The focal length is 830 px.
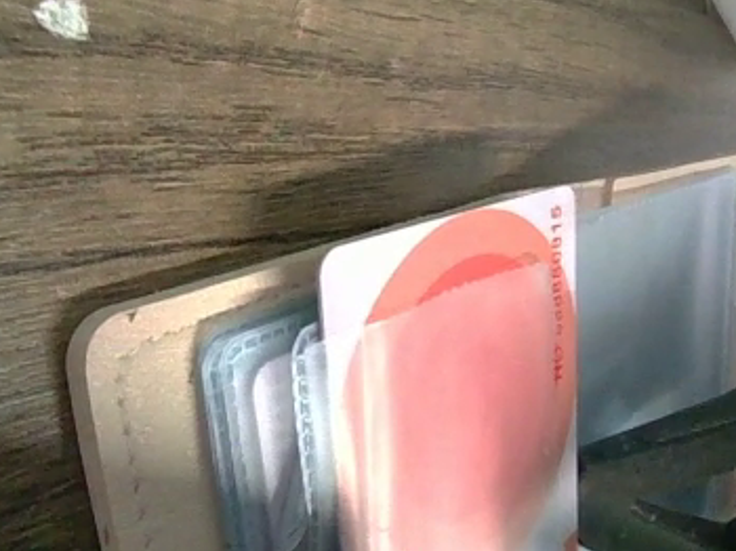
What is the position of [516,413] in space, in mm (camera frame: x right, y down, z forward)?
(21, 20, 118)

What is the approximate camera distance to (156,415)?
79 millimetres

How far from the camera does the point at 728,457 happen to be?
144 millimetres

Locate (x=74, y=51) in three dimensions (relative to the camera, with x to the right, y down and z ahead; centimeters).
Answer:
(-2.6, -2.0, 7.4)

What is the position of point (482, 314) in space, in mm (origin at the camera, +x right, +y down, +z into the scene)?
(15, 5, 109)

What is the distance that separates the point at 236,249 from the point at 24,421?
29 millimetres

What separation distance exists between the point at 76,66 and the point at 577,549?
110 millimetres

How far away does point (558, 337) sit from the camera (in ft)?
0.405

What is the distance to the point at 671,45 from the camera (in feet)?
0.656

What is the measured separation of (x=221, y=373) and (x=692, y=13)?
179 millimetres

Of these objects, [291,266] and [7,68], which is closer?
[7,68]

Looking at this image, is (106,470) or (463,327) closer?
(106,470)

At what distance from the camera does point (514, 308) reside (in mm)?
114

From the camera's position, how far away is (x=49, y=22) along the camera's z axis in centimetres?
7.2

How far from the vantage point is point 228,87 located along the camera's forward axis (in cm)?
8.9

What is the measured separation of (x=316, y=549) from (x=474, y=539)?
2.9 centimetres

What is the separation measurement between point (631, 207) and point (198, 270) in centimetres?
9.0

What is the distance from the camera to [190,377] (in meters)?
0.082

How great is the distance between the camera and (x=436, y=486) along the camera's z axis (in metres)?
0.106

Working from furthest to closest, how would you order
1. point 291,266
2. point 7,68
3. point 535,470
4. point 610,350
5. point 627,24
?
point 627,24
point 610,350
point 535,470
point 291,266
point 7,68

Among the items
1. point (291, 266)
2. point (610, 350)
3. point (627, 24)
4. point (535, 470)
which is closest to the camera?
point (291, 266)

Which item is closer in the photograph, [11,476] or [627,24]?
[11,476]
